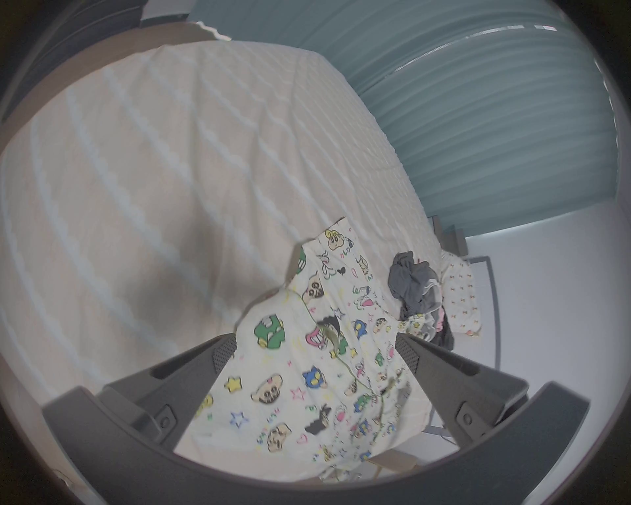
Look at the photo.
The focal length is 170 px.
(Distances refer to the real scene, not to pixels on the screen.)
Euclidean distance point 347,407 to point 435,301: 45.8 centimetres
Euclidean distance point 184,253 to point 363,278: 33.1 centimetres
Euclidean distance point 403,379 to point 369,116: 118.5 centimetres
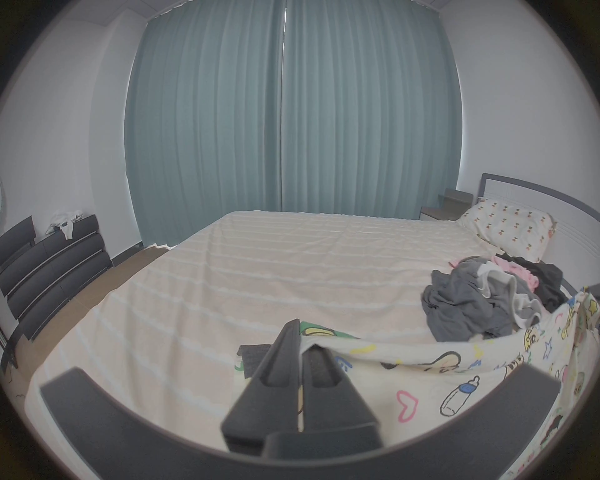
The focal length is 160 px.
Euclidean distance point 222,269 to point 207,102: 136.6 centimetres
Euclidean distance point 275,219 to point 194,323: 70.0 centimetres
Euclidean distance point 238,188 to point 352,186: 88.9 centimetres
